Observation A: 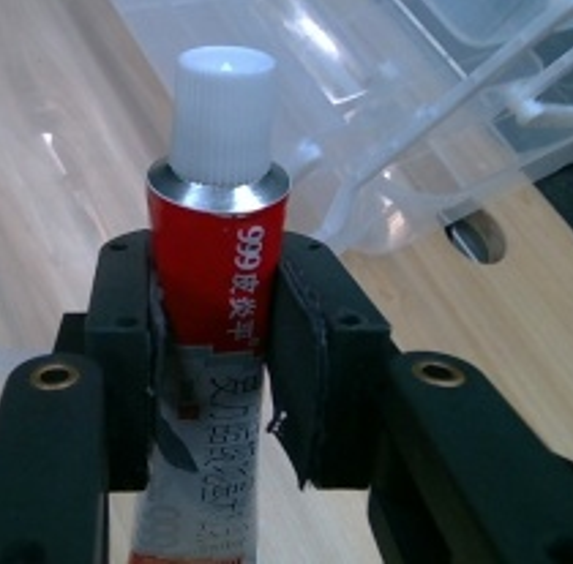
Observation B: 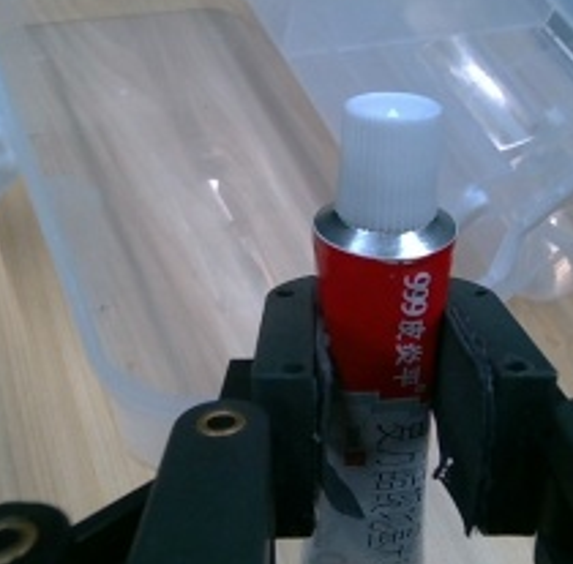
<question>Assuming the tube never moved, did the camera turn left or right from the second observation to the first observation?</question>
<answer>Right</answer>
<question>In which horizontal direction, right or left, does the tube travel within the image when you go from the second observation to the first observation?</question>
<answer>Left</answer>
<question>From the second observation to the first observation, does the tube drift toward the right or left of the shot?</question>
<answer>Left</answer>
